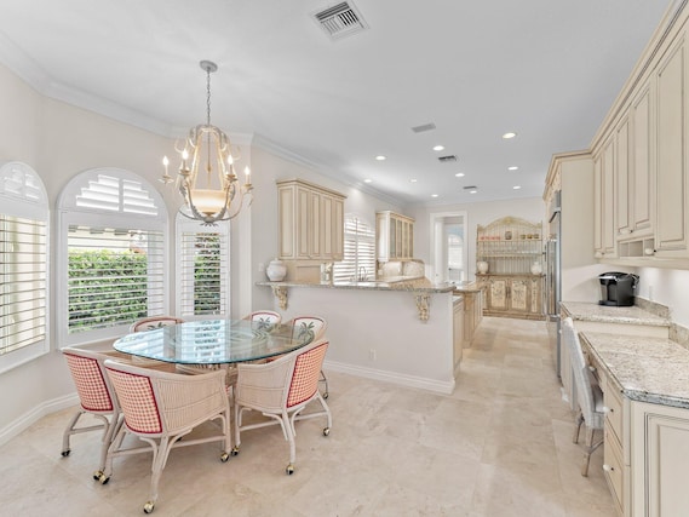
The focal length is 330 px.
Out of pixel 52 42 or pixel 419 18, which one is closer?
pixel 419 18

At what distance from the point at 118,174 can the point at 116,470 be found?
8.90 ft

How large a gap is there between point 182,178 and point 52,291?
185 centimetres

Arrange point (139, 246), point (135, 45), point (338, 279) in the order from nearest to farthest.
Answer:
1. point (135, 45)
2. point (139, 246)
3. point (338, 279)

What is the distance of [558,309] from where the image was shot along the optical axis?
340cm

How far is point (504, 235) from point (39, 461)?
813 cm

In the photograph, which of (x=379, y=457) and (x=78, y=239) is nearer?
(x=379, y=457)

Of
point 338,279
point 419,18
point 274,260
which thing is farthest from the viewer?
point 338,279

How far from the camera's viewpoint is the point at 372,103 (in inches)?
128

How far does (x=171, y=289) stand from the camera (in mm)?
3889

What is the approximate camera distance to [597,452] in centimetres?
227

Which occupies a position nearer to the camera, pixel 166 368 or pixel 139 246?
pixel 166 368

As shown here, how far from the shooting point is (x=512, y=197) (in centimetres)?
751

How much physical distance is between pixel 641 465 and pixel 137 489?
2.72 m

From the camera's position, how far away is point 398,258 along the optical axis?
7.78 metres

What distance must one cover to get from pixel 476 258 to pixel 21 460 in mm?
7901

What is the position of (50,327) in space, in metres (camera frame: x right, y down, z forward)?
(-2.66, 0.63, 3.09)

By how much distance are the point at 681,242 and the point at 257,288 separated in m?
4.04

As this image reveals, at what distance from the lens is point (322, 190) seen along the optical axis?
16.3 ft

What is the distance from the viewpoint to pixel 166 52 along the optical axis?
2.55 meters

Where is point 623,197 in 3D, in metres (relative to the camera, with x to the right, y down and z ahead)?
(2.05, -0.44, 2.32)

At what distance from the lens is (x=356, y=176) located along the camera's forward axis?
6059 millimetres

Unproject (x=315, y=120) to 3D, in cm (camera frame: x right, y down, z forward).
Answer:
(-32, -154, 368)
